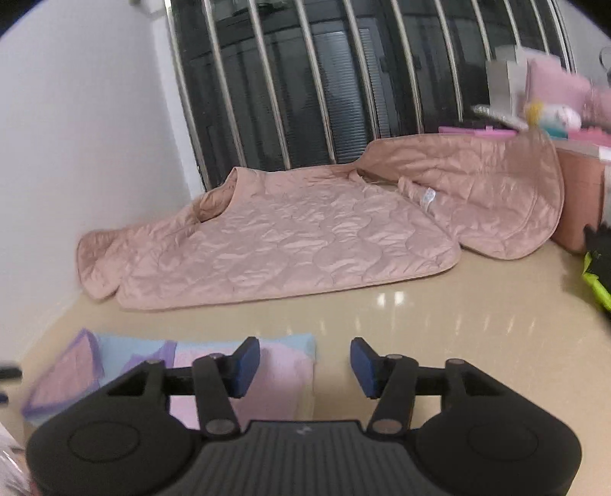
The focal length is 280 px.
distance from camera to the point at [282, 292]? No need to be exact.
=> 312 millimeters
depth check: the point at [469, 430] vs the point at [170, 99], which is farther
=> The point at [170, 99]
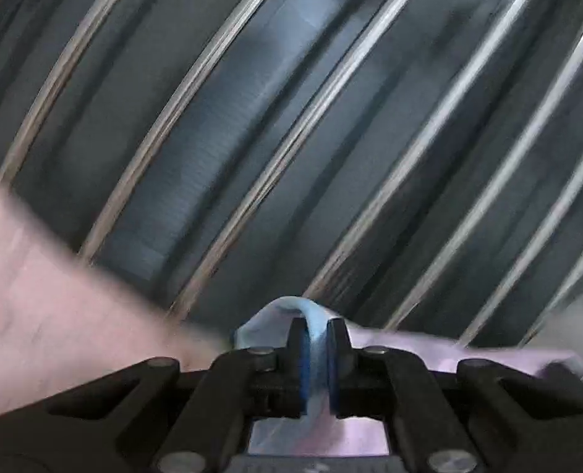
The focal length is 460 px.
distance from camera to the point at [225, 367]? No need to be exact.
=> 93 millimeters
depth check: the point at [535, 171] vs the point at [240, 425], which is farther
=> The point at [535, 171]
